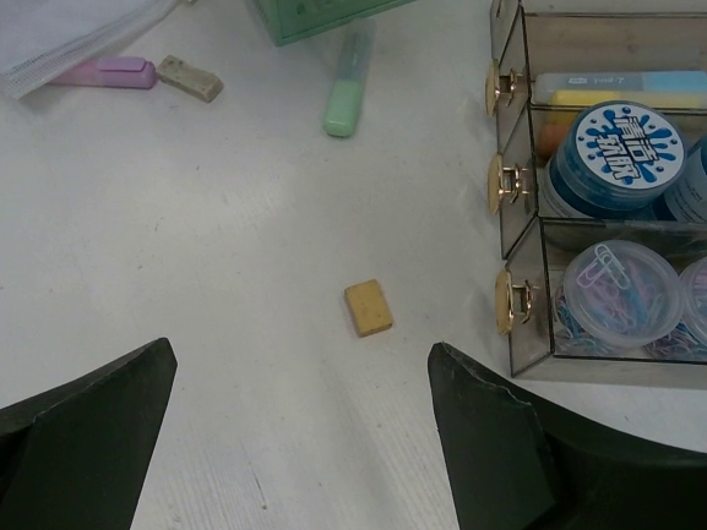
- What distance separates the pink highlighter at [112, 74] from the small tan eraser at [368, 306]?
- 289 millimetres
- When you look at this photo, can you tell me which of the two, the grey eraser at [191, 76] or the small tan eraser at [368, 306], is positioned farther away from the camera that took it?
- The grey eraser
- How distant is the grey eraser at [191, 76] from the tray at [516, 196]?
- 271 millimetres
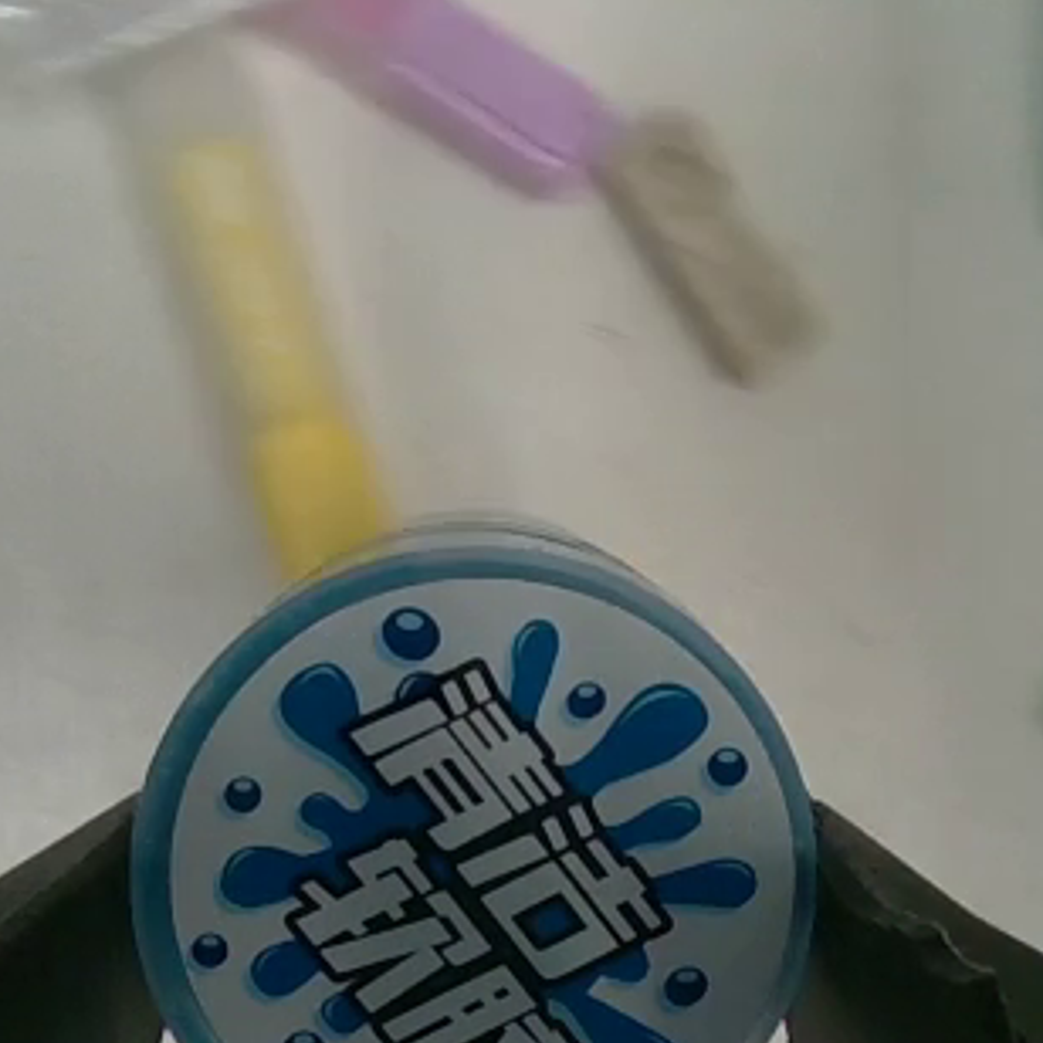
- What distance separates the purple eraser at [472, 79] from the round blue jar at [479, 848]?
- 188 millimetres
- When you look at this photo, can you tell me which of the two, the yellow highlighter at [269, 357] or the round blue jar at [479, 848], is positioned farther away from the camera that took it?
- The yellow highlighter
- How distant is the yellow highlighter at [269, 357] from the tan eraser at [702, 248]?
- 89 millimetres
